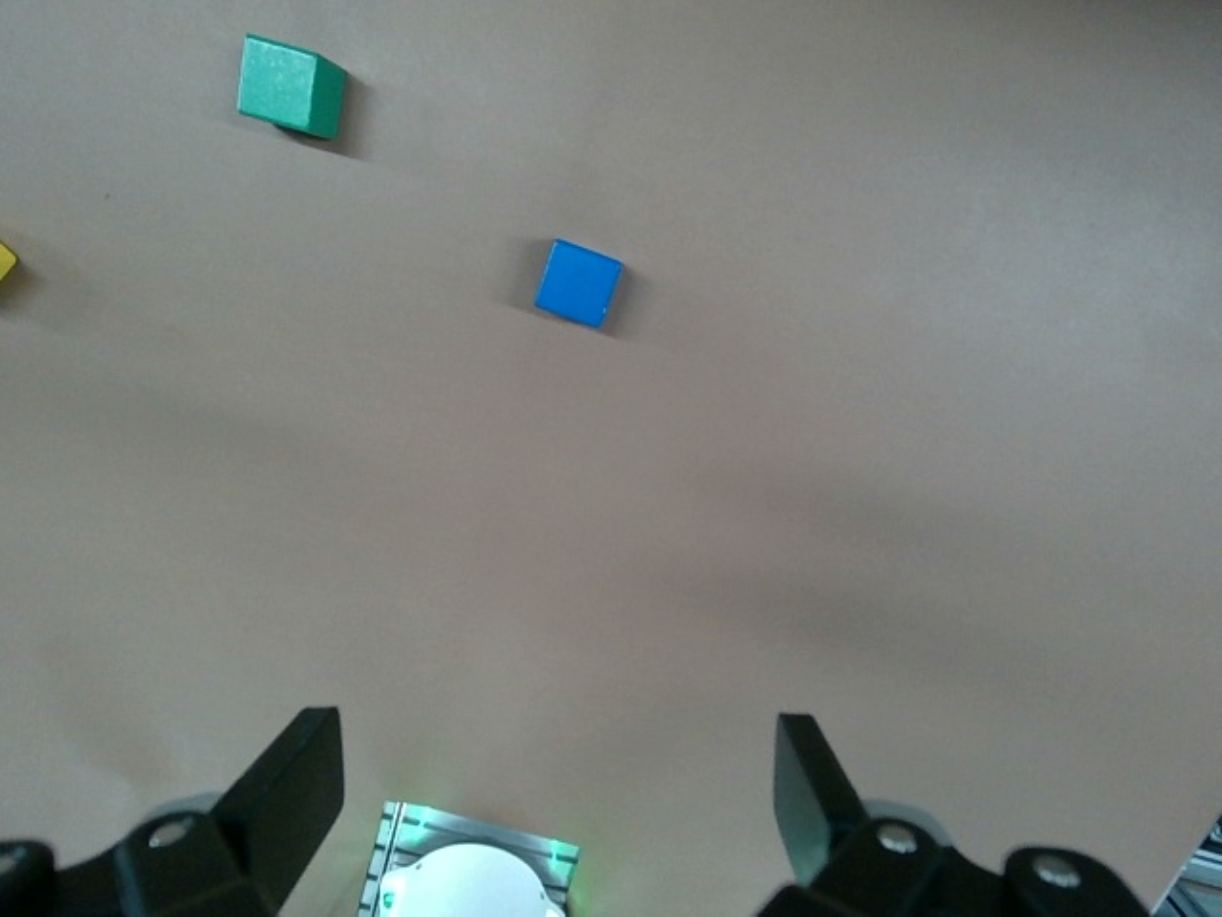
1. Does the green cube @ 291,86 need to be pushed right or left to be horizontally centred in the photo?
Right.
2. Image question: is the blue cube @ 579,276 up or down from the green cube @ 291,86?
Down.
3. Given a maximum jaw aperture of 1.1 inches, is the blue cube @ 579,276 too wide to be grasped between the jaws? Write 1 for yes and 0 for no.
1
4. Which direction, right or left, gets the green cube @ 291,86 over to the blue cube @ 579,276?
Right.
